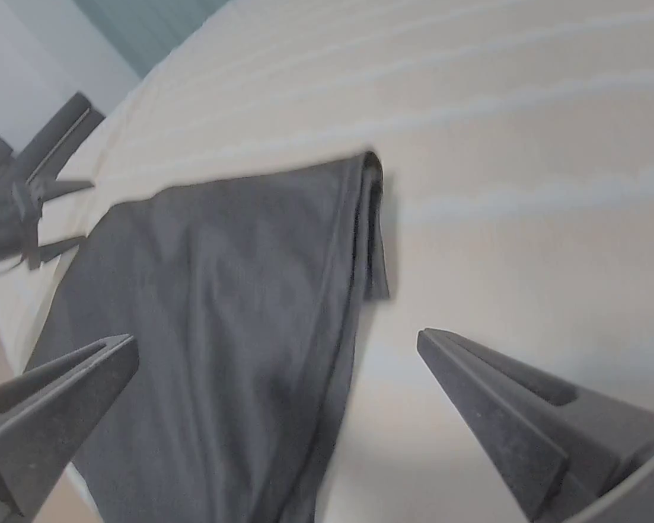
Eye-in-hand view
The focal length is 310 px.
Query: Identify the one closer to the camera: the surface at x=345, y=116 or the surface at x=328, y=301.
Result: It looks like the surface at x=328, y=301 is nearer.
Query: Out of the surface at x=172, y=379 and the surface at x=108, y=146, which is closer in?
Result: The surface at x=172, y=379, it seems.
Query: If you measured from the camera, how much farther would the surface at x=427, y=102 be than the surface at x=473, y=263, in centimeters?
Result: My estimate is 5.9 centimetres.
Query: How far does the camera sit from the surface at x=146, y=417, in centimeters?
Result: Depth: 15.0 centimetres.
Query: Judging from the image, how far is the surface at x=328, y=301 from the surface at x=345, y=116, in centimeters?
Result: Around 15.7 centimetres.
